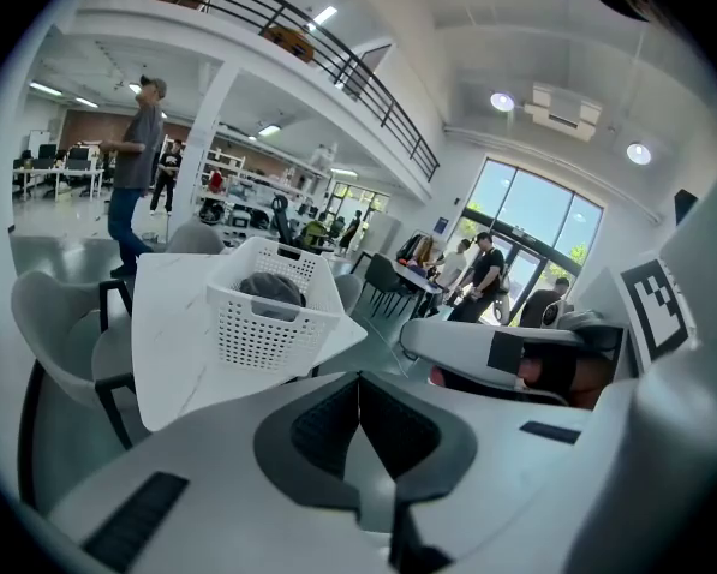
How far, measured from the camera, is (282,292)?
43.9cm

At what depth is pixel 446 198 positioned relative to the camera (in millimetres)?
4822

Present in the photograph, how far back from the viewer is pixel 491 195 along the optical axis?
413.3 cm

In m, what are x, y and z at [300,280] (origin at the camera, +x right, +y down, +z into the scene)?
(-0.209, -0.023, 0.642)

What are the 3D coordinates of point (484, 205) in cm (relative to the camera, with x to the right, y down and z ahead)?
(358.5, -228.4, 427.2)

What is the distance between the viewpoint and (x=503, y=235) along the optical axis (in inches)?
156.17

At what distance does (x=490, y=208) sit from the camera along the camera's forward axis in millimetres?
4179

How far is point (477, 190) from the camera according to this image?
4.369 meters

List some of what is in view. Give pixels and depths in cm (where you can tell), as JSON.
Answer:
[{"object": "grey clothes", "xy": [269, 287], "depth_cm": 43.3}, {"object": "basket", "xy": [263, 321]}]

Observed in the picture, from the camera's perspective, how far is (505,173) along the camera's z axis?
12.579ft

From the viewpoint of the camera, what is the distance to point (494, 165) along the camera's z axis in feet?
13.112
